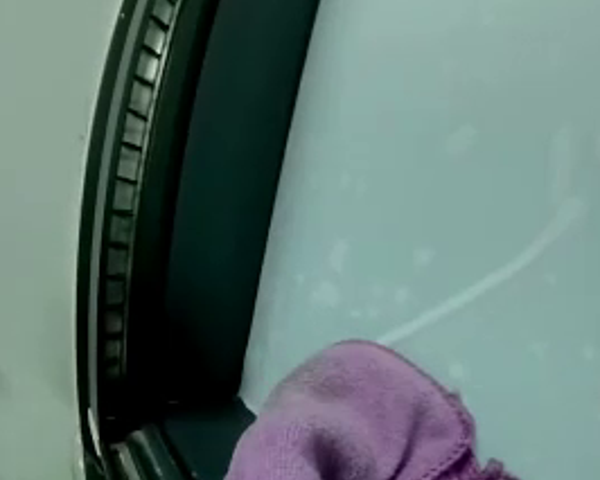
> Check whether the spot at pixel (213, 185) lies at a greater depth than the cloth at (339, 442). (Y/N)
Y
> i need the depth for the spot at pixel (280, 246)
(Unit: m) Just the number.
0.18
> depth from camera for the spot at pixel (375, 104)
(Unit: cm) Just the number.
14
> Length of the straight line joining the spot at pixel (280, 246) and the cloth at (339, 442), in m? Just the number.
0.11
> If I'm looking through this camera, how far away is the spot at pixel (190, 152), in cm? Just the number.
16
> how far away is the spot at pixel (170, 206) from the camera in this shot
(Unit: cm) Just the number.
15
